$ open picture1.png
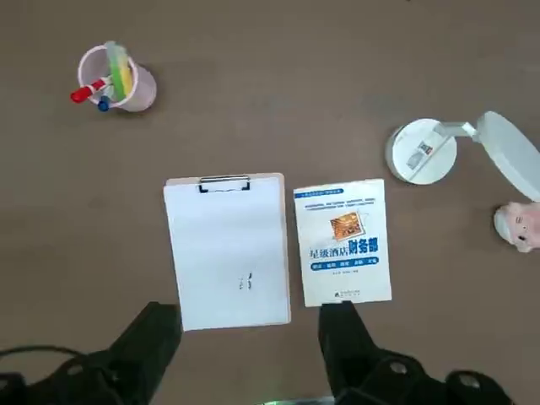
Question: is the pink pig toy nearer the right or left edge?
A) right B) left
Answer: A) right

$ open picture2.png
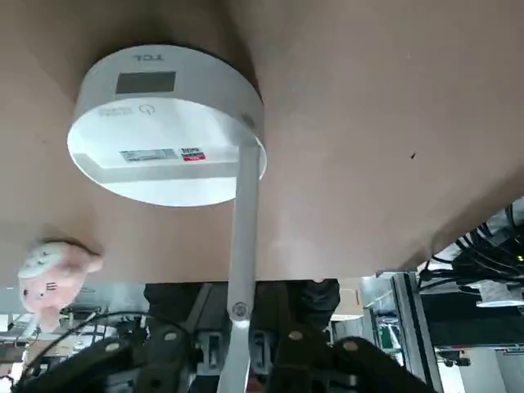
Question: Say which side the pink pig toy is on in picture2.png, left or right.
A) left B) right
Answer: A) left

